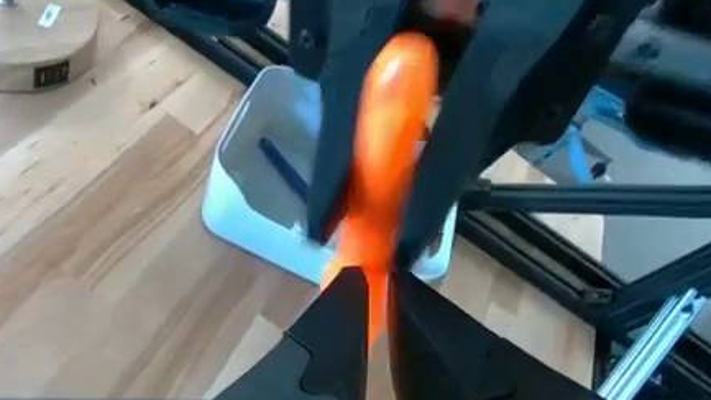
> How far is point (253, 159) from me, looking through this camera?
A) 46.2 cm
B) 67.4 cm
A) 46.2 cm
> Estimate, in the real 3D scene, the distance from point (672, 115) to point (253, 159).
A) 35.5 cm
B) 25.3 cm
A) 35.5 cm
> Depth of point (17, 131) from the viewer?
A) 74.7 cm
B) 141.8 cm
C) 39.4 cm
D) 20.7 cm
C) 39.4 cm
> Can you tell if point (383, 161) is more than 4.4 cm away from the camera?
A) No
B) Yes
B) Yes
> I want to know how far point (17, 131) is from point (383, 161).
A) 13.3 cm
B) 23.0 cm
C) 39.7 cm
C) 39.7 cm
